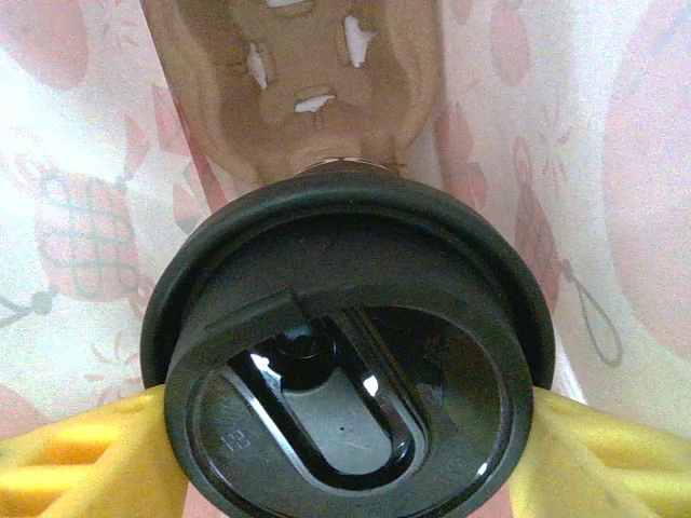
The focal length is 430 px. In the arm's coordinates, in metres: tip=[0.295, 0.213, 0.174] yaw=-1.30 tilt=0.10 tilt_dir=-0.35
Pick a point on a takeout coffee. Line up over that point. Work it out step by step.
Takeout coffee: pixel (348, 356)
Spot straight below the gripper: (349, 410)
Error right in the image ~ -0.001 m
Error up in the image ~ 0.023 m
Image right, in the arm's axes = (cos(yaw), sin(yaw)) = (cos(-1.30), sin(-1.30)) = (0.267, -0.964)
Image up, in the arm's axes = (-sin(yaw), cos(yaw)) = (0.964, 0.267)
Move = error right * image right + error up * image up = -0.001 * (0.267, -0.964) + 0.023 * (0.964, 0.267) = (0.022, 0.007) m
Goal = tip + move = (0.295, 0.213) + (0.022, 0.007) = (0.317, 0.220) m
Length of the move = sqrt(0.022**2 + 0.007**2) = 0.023 m
Lined up to begin with (within 0.02 m)? 0.023 >= 0.02, so no
